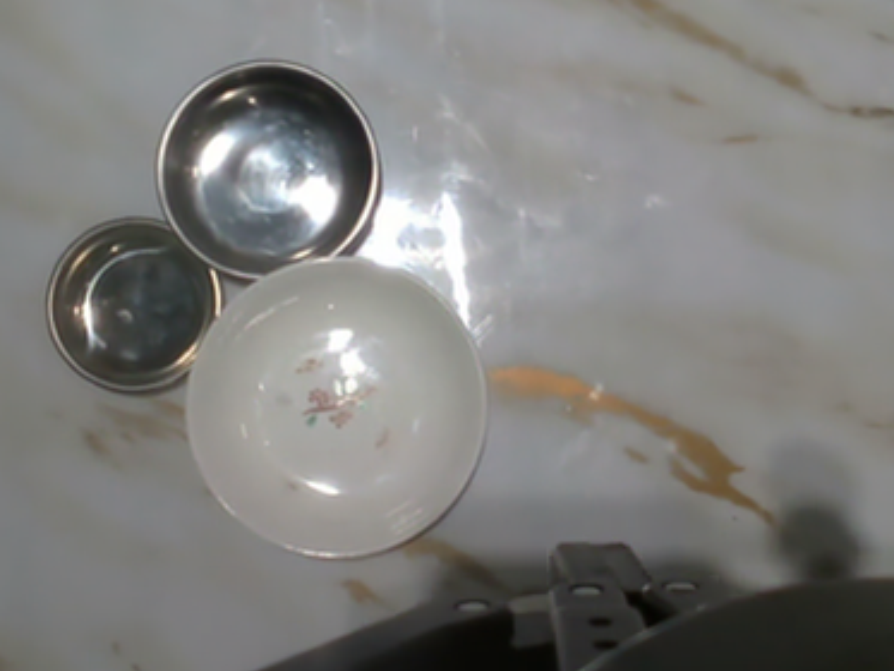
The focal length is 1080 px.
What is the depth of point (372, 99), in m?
0.394
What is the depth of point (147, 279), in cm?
38.6
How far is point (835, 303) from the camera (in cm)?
38.4
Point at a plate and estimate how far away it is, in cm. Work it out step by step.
Pixel: (336, 410)
Opposite edges: (188, 408), (485, 408)
Apparent size = 485 - 188 = 297 px
Actual size ≈ 10.4 cm
Distance = focal length · actual size / apparent size = 1080 · 10.4 / 297 = 37.8 cm
